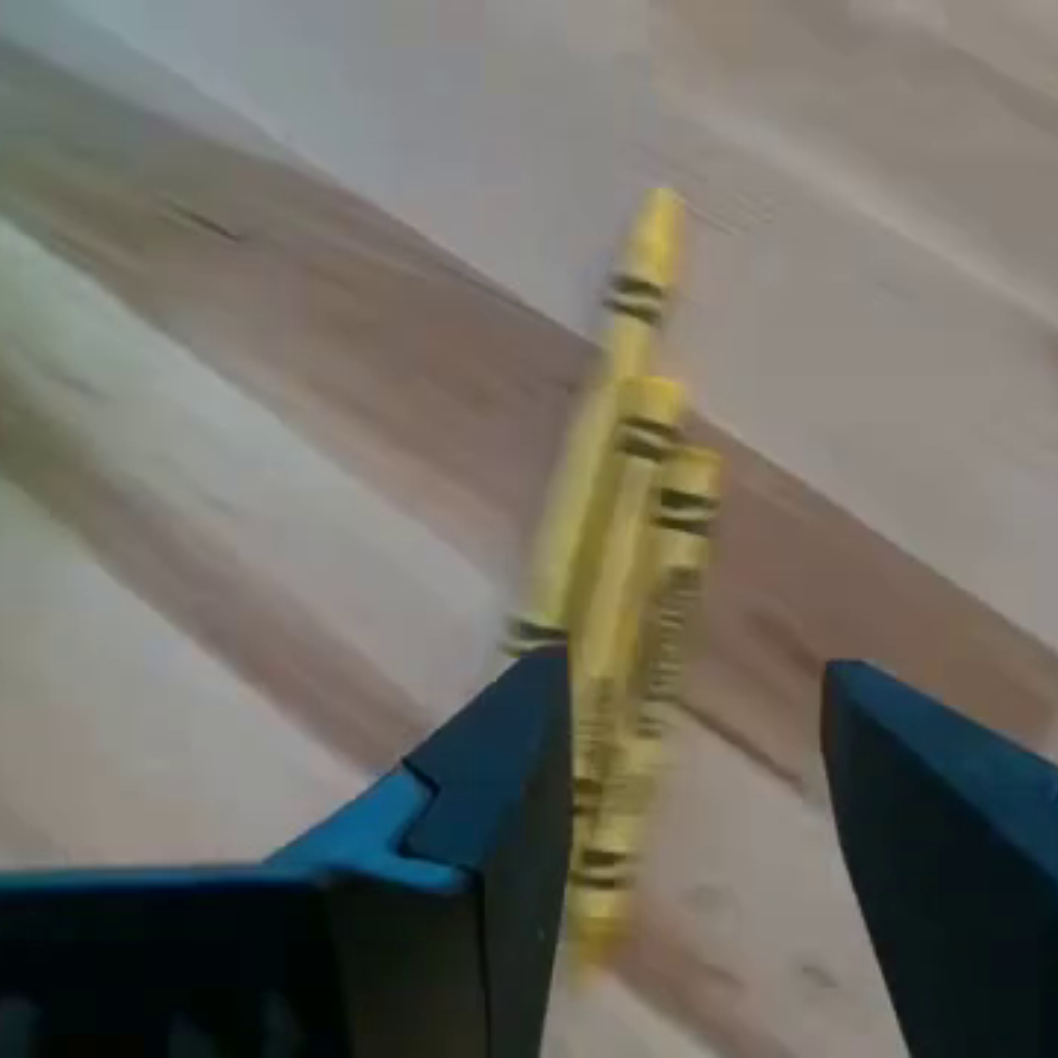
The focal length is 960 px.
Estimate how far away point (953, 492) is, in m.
0.16
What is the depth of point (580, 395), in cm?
16.9
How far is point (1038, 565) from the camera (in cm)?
15.4
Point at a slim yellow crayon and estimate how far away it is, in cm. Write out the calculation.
Pixel: (603, 877)
Edge pixels: (585, 972), (702, 450)
Span in pixels = sqrt((702 - 585)^2 + (972 - 450)^2) = 535 px
Physical span ≈ 9.2 cm
Depth = focal length * physical span / span in pixels = 960 * 9.2 / 535 = 16.5 cm
